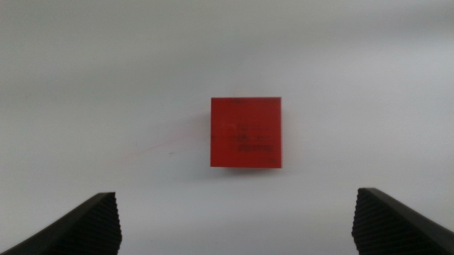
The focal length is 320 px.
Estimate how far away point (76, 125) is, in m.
0.303
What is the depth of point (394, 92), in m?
0.268
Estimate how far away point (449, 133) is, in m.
0.259
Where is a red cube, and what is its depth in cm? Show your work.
Pixel: (246, 132)
Edge pixels: (211, 132), (281, 132)
Size in the image = 281 - 211 = 70 px
Actual size ≈ 5.0 cm
Depth = focal length * actual size / size in the image = 320 * 5.0 / 70 = 22.9 cm
